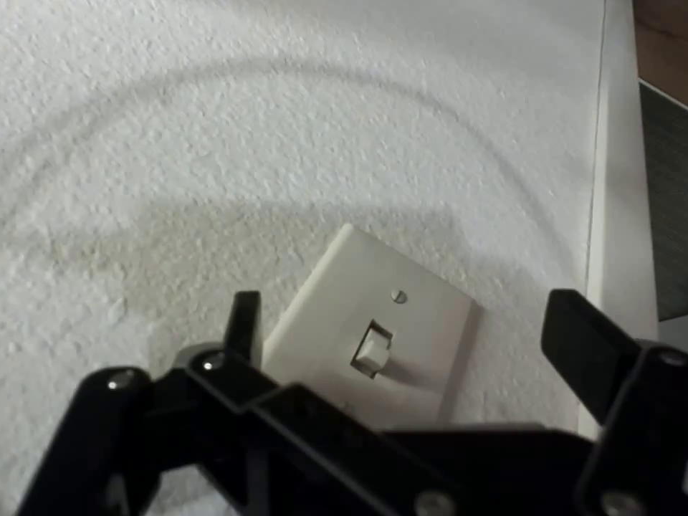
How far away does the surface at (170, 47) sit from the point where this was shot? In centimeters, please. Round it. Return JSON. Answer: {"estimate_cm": 28}
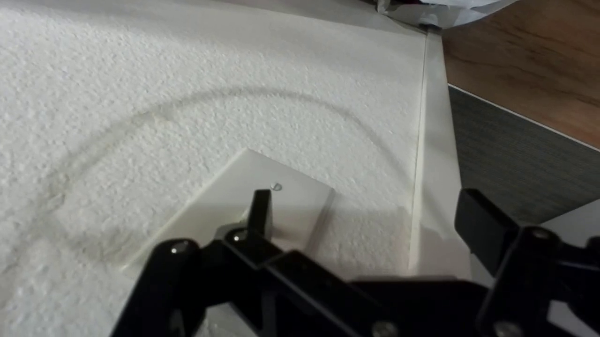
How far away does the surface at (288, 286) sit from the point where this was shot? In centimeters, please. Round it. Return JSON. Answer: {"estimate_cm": 9}
